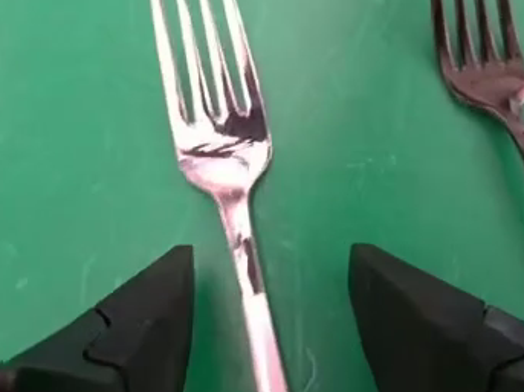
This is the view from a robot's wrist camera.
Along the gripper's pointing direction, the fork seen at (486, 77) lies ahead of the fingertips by 0.023 m.
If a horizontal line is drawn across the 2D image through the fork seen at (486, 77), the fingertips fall below it.
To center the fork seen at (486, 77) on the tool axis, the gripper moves 0.052 m to the right and 0.039 m up.
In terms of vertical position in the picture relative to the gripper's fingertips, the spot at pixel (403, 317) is further down.
